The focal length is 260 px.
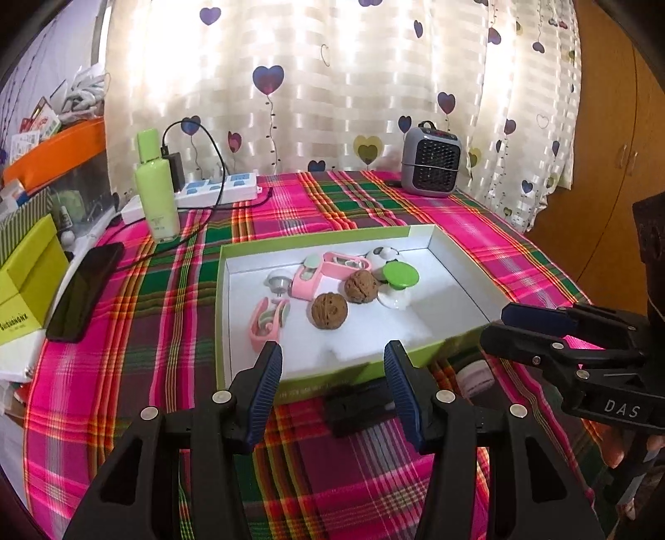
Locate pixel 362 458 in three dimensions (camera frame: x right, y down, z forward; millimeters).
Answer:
(18, 109, 131)

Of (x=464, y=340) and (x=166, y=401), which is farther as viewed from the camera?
(x=464, y=340)

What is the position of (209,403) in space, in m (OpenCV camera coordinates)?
(-0.041, 0.040, 0.071)

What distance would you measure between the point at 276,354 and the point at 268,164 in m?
0.50

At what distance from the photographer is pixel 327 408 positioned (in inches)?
5.48

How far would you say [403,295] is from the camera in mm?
233

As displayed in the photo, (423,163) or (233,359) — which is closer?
(233,359)

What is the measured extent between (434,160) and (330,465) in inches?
18.48

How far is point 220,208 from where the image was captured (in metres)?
0.34

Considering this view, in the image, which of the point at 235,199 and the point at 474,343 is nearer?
the point at 474,343

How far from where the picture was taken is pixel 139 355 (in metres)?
0.17

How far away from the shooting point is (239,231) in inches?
12.23

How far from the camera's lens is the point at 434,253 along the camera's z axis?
29.5cm

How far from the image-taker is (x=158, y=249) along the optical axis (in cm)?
27.8

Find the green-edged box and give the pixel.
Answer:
[222,316]

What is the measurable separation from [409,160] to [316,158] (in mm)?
210

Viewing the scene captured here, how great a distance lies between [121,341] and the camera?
0.17 m
